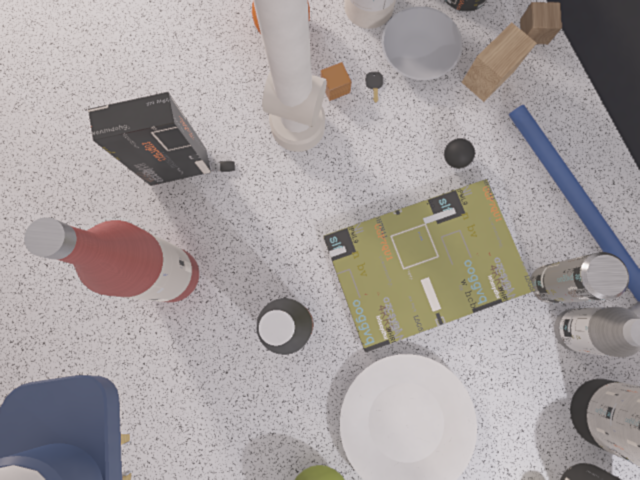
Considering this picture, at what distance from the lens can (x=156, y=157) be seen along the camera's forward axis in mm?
570

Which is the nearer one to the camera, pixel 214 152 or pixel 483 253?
pixel 483 253

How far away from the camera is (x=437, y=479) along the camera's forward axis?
22.86 inches

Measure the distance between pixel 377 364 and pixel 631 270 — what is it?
1.191 feet

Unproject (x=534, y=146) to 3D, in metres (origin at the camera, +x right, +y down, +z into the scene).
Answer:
(0.304, -0.133, 0.653)

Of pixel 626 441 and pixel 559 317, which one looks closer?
pixel 626 441

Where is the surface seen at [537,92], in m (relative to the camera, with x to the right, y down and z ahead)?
(0.324, -0.220, 0.686)

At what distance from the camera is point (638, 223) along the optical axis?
652mm

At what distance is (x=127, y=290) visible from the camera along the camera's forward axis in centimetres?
44.9

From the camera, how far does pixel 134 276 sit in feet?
1.451

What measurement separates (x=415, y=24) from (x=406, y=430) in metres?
0.583

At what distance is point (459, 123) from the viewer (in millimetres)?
677

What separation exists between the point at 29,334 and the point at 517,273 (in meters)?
0.668

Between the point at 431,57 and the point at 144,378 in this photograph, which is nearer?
the point at 144,378

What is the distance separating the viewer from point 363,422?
60.0 cm

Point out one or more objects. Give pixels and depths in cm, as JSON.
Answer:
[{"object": "key", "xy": [374, 83], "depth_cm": 68.4}, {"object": "box", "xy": [150, 138], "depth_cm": 51.7}]

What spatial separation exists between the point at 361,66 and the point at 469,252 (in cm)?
31.9

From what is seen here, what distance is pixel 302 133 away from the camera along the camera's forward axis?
2.092ft
